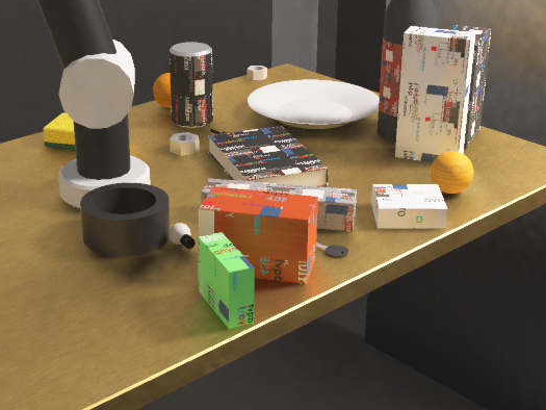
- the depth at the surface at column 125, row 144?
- around 1.29 m
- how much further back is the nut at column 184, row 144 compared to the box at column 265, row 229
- around 0.35 m
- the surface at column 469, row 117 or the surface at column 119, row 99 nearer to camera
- the surface at column 119, row 99
